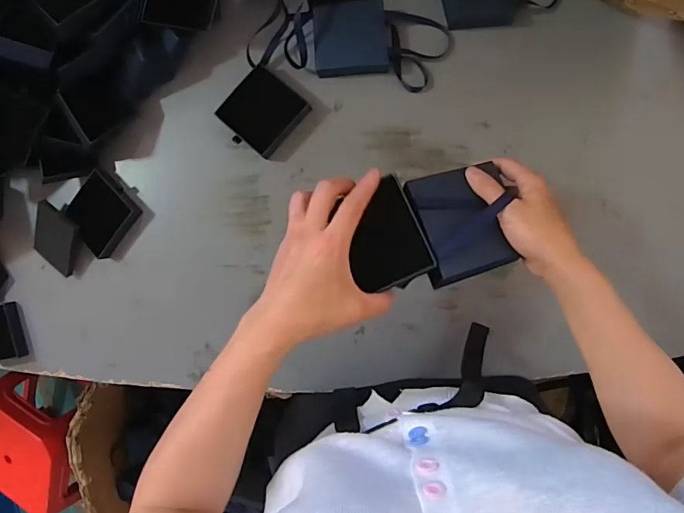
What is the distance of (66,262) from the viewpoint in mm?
588

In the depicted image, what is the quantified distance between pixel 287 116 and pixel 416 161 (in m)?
0.17

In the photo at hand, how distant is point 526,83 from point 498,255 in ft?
1.01

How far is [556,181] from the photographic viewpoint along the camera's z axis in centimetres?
58.0

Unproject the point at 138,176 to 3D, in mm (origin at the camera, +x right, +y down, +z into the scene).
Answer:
(-279, -106, 609)

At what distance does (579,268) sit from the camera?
0.36 metres

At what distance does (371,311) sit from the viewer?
0.38 m

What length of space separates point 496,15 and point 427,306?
1.318 ft

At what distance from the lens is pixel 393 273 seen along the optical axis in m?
0.40

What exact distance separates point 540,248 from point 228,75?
44.7cm

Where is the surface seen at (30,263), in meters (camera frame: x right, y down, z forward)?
(-0.475, 0.018, 0.620)

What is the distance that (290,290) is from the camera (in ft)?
1.19

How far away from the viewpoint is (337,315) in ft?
1.20

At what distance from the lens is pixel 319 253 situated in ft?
1.20

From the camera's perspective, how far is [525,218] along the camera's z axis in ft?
1.24

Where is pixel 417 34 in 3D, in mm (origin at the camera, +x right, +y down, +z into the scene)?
(97, -290, 575)
